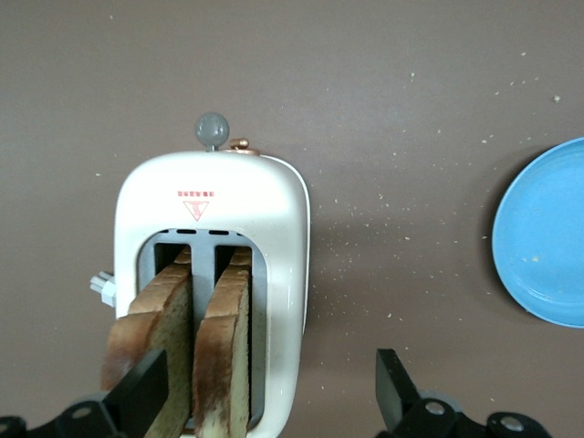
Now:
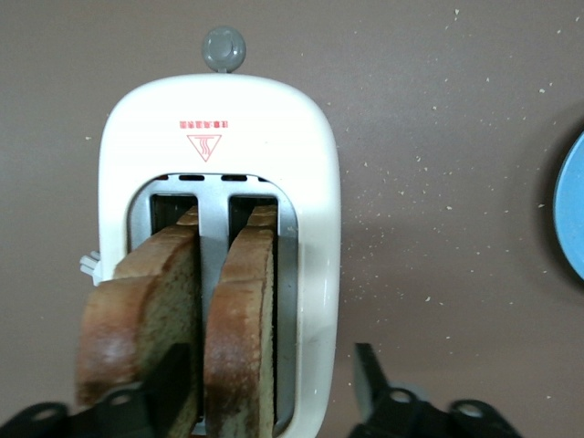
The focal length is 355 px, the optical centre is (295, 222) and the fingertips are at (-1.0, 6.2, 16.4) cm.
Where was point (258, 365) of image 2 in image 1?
[229, 378]
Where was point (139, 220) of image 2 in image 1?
[145, 262]
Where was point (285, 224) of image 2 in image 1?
[257, 267]
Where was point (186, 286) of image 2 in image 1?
[182, 314]
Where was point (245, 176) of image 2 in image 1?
[227, 231]
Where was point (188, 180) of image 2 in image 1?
[183, 233]
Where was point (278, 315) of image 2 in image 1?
[252, 335]
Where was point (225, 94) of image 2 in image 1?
[212, 170]
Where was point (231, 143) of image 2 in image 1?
[216, 208]
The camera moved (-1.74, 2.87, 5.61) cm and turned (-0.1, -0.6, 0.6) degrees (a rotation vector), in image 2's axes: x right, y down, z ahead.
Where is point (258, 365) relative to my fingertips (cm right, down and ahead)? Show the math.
Same point in image 1: (229, 378)
Lens distortion: small
Corrected for the turn = (229, 378) rotated by (0.1, 0.6, -0.6) degrees = (235, 378)
Disparity in x = 235 - 258 = -23 px
Pixels from centre = 235 - 295 = -60 px
Depth = (focal length · move right - pixels from centre · move ahead) / disparity = (355 · (-1.74) - (-60) · 5.61) / (-23) = (-617.7 - (-336.6)) / (-23) = -281.1 / (-23) = 12.2 cm
Right of the camera = (x - centre x) · depth / focal length = (258 - 295) · 12.2 / 355 = -1.3 cm
Down from the camera = (y - centre y) · depth / focal length = (365 - 222) · 12.2 / 355 = 4.9 cm
Offset = (right, down, depth) - fingertips = (-1.3, 4.9, 12.2) - (-1.0, 6.2, 16.4) = (-0.3, -1.3, -4.2) cm
Between the fingers? maybe
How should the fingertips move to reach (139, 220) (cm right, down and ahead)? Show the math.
Same point in image 1: (145, 262)
Lens distortion: small
Corrected for the turn = (145, 262) rotated by (0.1, 0.6, -0.6) degrees = (150, 263)
Disparity in y = 263 - 220 = 43 px
Pixels from centre = 263 - 222 = 41 px
Depth = (focal length · move down - pixels from centre · move ahead) / disparity = (355 · 2.87 - 41 · 5.61) / 43 = (1018.85 - 230.01) / 43 = 788.84 / 43 = 18.3 cm
Right of the camera = (x - centre x) · depth / focal length = (139 - 295) · 18.3 / 355 = -8.0 cm
Down from the camera = (y - centre y) · depth / focal length = (220 - 222) · 18.3 / 355 = -0.1 cm
Offset = (right, down, depth) - fingertips = (-8.0, -0.1, 18.3) - (-1.0, 6.2, 16.4) = (-7.0, -6.3, 1.9) cm
Between the fingers? no
